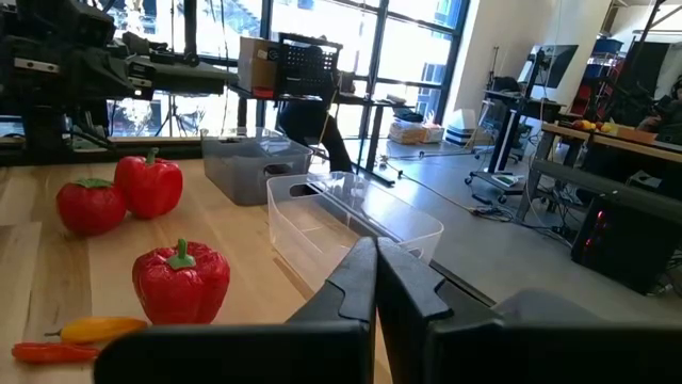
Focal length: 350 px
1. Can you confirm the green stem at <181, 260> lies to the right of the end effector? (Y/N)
N.
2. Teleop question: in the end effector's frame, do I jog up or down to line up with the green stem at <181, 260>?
Down.
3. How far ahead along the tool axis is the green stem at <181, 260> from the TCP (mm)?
141 mm.
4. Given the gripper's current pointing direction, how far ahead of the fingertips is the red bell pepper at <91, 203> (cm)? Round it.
26 cm.
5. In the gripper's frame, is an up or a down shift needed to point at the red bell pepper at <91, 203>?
Down.
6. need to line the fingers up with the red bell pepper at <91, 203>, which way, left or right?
Left.
